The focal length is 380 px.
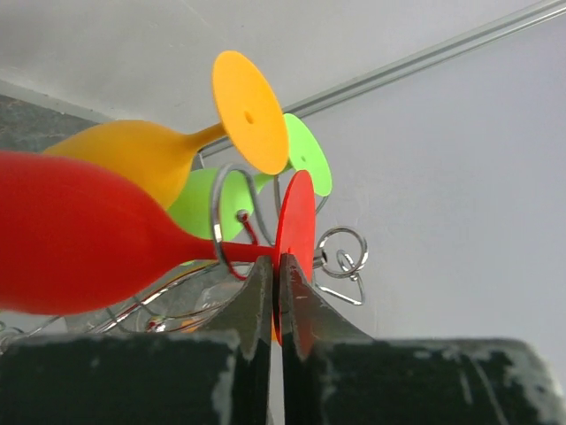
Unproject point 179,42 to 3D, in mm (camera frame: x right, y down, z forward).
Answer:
(-138, -228, 511)

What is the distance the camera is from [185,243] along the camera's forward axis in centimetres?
14.8

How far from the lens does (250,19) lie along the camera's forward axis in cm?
50.6

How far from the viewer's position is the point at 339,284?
2.670 ft

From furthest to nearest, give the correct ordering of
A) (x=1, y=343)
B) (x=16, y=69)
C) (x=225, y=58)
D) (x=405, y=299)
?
1. (x=405, y=299)
2. (x=16, y=69)
3. (x=1, y=343)
4. (x=225, y=58)

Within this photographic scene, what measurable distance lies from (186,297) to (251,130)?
50.4cm

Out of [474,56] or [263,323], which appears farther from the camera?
[474,56]

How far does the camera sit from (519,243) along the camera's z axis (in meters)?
0.701

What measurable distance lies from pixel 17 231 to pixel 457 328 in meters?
0.773

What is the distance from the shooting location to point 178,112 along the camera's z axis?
27.79 inches

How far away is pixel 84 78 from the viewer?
1.720ft

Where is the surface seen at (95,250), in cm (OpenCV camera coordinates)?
(-6.5, 1.3, 13.3)

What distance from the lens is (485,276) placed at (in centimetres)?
71.9

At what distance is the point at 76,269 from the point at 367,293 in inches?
28.37

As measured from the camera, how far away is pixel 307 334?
0.074 meters

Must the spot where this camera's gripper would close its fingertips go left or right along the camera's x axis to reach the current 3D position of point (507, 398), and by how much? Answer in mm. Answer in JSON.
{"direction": "right", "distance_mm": 19}

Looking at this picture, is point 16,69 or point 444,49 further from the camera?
point 444,49

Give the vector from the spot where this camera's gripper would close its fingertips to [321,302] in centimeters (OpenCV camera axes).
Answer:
(1.1, 0.3, -5.5)

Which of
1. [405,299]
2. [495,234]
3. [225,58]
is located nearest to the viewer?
[225,58]

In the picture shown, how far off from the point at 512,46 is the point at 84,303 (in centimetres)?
83.5

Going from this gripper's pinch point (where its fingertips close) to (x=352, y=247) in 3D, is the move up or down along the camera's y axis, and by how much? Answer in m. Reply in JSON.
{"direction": "down", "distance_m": 0.054}

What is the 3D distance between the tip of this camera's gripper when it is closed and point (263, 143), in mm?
100

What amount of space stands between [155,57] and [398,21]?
386 mm

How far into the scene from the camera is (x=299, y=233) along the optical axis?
6.44 inches

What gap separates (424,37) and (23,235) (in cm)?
74.0

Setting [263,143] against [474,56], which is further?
[474,56]

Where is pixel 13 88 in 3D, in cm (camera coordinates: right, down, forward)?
(-33.4, -15.4, 47.2)
